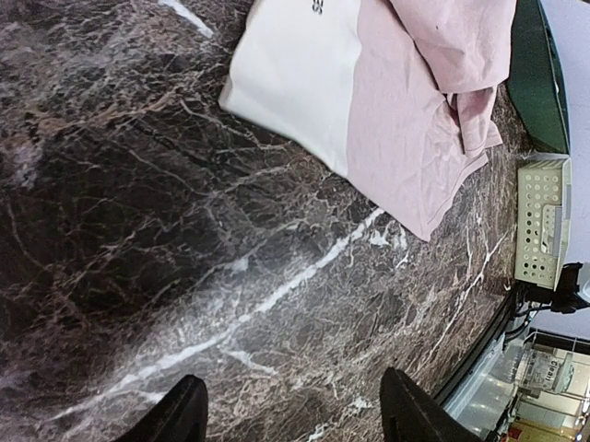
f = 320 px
the spot at (280, 215) distance from lens: 147mm
depth reading for the spot at (372, 153): 183mm
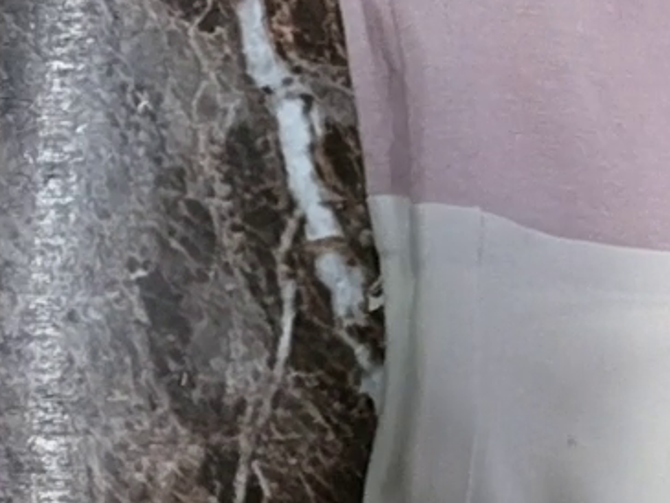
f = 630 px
the spot at (294, 316) distance from lens: 100mm
depth reading for the spot at (290, 101): 103mm
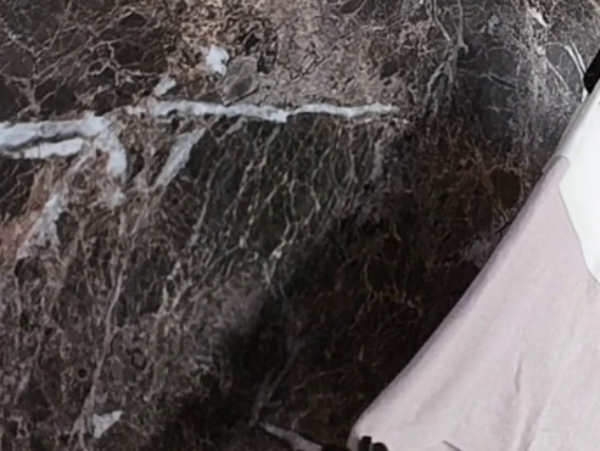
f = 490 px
the spot at (274, 313) distance from lens: 126mm
depth reading for the spot at (155, 410): 108mm
